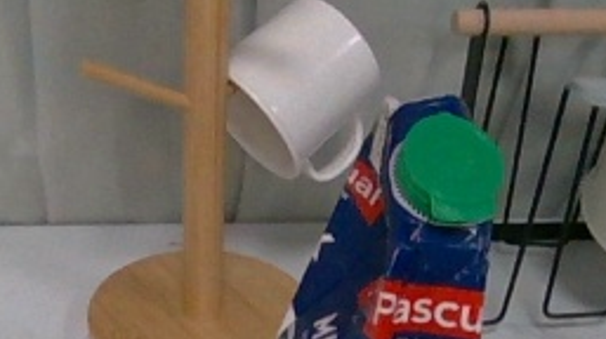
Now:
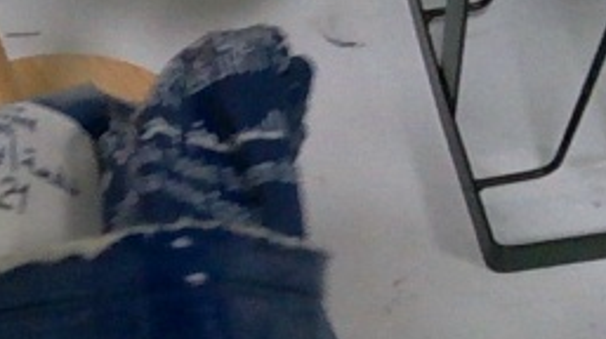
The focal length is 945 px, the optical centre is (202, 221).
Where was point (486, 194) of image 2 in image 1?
hidden
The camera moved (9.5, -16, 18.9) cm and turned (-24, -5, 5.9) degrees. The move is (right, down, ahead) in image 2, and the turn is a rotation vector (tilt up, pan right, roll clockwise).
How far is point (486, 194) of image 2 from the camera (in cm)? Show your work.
Match in image 1: hidden, so can't triangulate
Depth: about 29.6 cm
